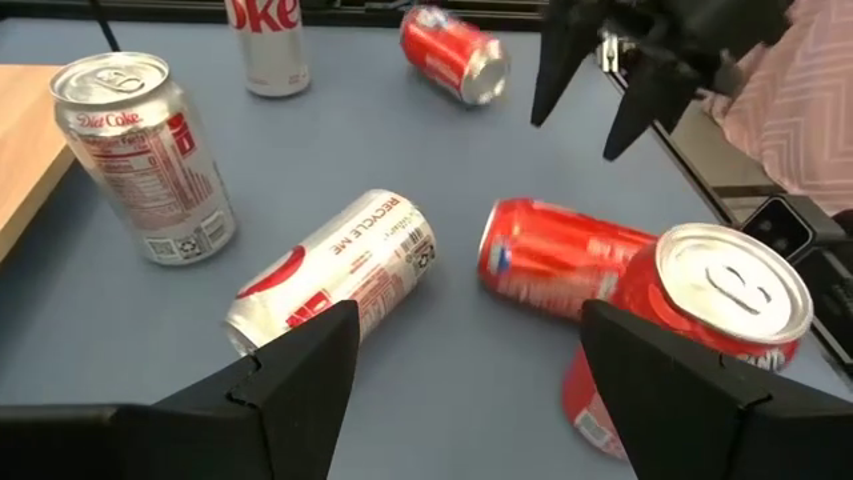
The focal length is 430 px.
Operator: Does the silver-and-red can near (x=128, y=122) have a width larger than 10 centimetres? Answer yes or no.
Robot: No.
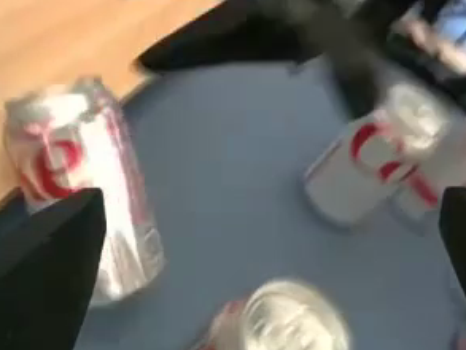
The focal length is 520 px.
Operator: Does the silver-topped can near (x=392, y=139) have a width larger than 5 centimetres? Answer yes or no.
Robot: Yes.
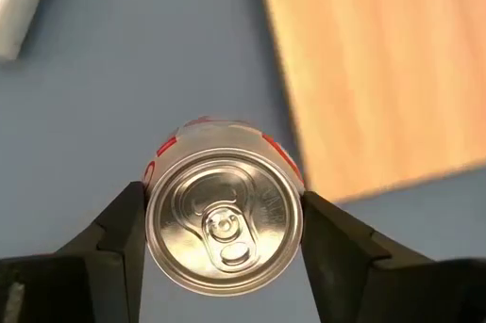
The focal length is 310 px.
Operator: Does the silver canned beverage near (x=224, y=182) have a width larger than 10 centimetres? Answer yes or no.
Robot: No.
